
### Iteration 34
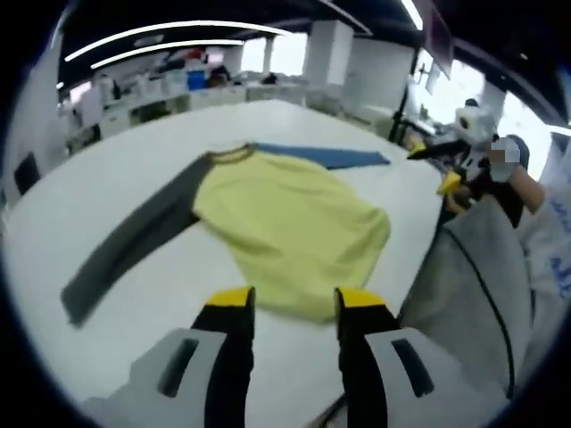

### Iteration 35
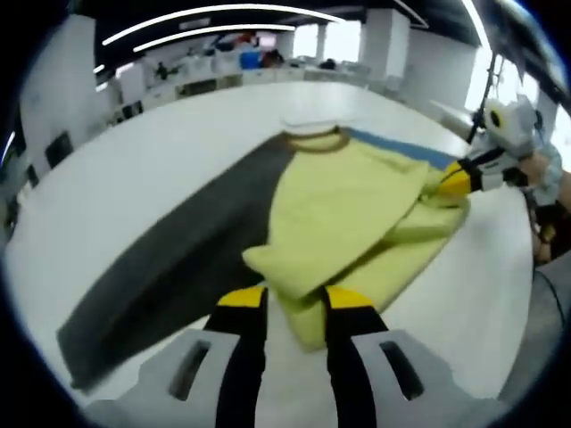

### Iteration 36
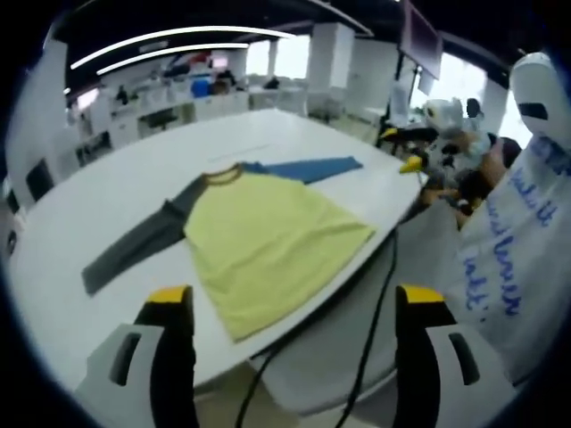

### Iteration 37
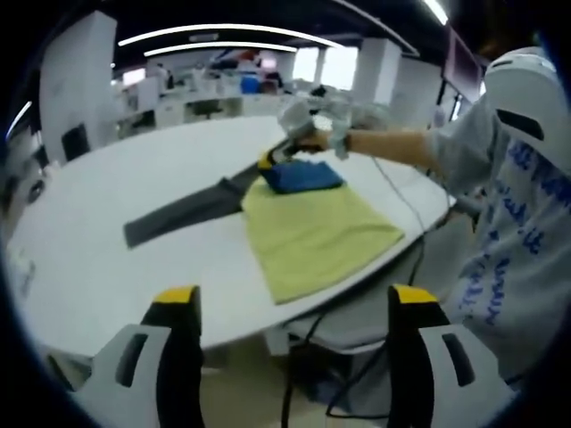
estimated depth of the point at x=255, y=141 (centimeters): 79.0
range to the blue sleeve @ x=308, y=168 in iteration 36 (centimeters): 61.6
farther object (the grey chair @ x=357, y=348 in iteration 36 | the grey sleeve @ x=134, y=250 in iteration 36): grey sleeve
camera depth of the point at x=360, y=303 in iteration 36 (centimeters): 29.5
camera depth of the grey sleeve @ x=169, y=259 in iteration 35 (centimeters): 14.2
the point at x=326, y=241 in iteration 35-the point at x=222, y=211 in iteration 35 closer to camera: point at x=326, y=241 in iteration 35
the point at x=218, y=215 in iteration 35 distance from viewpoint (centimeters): 18.0
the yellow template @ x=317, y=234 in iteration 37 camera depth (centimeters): 41.2
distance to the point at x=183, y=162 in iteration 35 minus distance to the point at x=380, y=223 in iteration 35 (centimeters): 8.7
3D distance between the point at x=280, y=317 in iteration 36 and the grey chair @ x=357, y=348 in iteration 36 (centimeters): 13.2
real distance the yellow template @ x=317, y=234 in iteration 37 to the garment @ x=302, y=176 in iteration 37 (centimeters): 23.8
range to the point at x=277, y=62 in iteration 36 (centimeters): 434.1
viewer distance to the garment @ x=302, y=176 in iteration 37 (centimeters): 58.8
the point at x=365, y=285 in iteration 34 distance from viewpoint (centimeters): 23.3
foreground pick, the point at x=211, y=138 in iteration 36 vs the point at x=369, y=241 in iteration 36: point at x=369, y=241 in iteration 36
